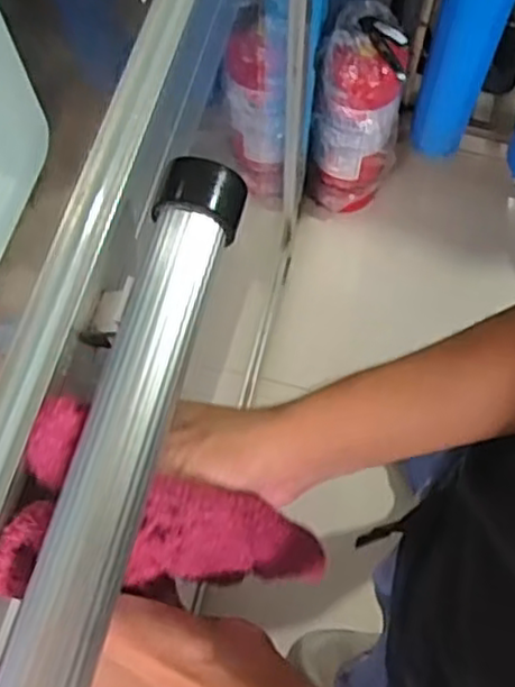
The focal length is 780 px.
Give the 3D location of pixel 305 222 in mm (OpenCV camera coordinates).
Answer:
(96, -236, 1486)

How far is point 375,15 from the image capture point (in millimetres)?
1157

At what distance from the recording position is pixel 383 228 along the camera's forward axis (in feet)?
4.940

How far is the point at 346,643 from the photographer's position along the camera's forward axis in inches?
47.33

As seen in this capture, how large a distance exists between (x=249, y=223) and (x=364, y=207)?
232 millimetres

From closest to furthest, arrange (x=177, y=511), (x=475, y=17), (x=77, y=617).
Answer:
(x=77, y=617), (x=177, y=511), (x=475, y=17)

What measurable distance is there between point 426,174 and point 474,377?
1241 mm

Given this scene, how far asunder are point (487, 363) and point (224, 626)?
0.177 meters

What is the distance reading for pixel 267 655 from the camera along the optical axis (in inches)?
14.68

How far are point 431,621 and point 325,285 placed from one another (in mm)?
1081

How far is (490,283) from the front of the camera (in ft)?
4.809

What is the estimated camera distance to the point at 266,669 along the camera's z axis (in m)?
0.366

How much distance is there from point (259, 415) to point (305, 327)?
3.410ft

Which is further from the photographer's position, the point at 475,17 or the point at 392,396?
the point at 475,17

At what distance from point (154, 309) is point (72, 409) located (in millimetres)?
57

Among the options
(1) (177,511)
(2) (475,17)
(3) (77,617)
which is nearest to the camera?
(3) (77,617)

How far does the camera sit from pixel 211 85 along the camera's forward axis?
1.262 m

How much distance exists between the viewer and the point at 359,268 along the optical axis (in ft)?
4.848

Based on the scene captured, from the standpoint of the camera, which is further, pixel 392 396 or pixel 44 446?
pixel 392 396

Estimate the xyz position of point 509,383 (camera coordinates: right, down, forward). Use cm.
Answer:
(12.4, 1.9, 37.4)

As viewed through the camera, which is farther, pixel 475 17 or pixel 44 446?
pixel 475 17

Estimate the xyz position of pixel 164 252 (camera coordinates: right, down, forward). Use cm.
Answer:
(-4.3, -4.4, 36.8)

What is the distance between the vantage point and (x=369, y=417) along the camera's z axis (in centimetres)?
38.8
